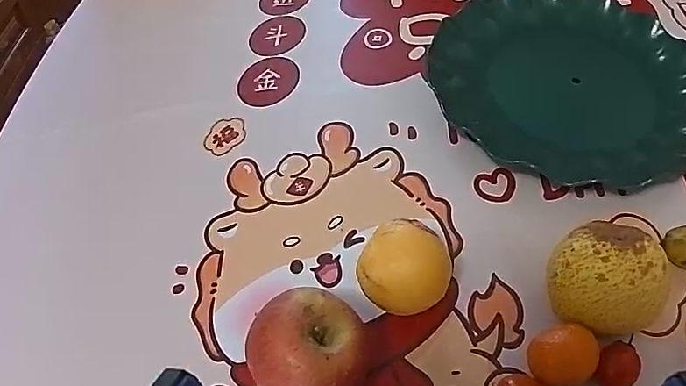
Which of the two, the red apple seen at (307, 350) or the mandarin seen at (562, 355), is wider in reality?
red apple
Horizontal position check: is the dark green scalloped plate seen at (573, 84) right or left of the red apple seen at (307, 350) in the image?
right
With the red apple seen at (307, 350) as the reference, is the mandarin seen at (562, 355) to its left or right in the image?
right
